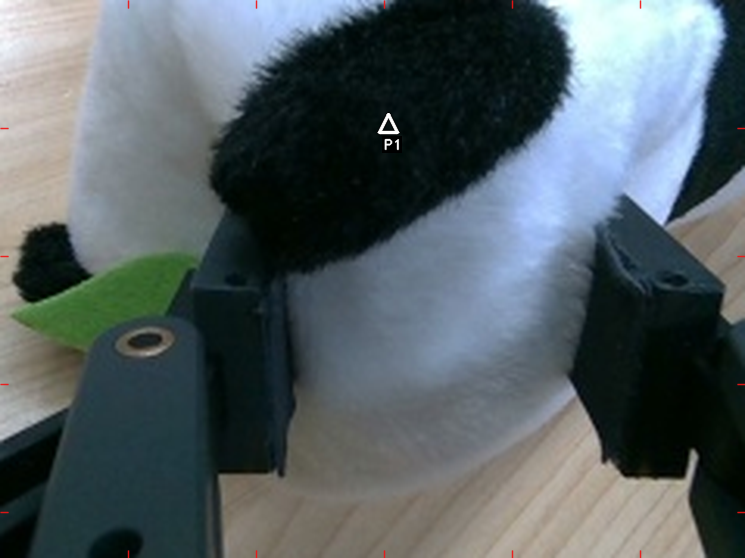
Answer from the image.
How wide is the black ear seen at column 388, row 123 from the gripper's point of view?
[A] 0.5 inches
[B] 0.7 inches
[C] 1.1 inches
C
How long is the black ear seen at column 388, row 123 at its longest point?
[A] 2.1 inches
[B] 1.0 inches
A
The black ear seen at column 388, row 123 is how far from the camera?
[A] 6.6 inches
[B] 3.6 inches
B
